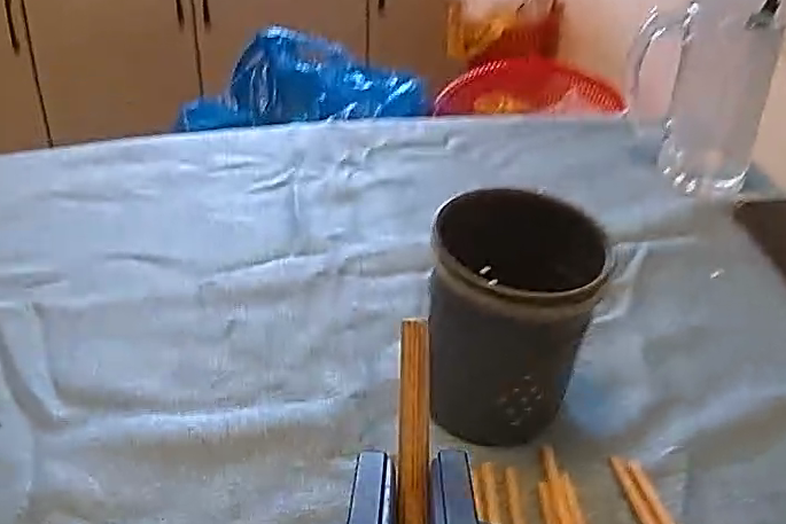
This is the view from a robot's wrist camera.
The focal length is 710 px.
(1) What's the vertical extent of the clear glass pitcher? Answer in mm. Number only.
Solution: 139
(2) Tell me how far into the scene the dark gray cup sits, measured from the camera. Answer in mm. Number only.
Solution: 345
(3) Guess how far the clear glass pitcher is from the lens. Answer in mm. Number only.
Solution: 529
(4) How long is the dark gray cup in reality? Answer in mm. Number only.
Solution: 123
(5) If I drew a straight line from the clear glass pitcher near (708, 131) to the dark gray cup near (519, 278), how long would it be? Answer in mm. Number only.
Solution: 290
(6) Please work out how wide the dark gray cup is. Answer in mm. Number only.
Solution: 70
